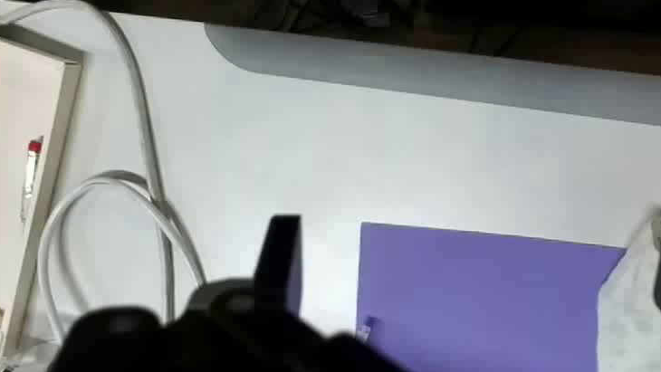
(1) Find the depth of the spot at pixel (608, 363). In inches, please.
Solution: The spot at pixel (608, 363) sits about 18.3 inches away.
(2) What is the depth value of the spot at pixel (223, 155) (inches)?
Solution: The depth is 21.9 inches.
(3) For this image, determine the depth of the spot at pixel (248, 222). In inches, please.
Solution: About 22.0 inches from the camera.
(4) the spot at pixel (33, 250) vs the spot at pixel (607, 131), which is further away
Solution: The spot at pixel (33, 250), I'd say.
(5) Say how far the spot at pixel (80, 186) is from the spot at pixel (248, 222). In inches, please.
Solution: I'd say 6.1 inches.
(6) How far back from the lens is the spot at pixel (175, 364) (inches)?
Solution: Its depth is about 4.4 inches.
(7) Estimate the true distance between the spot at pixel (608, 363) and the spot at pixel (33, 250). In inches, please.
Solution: About 19.3 inches apart.
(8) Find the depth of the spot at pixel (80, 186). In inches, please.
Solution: About 23.2 inches from the camera.
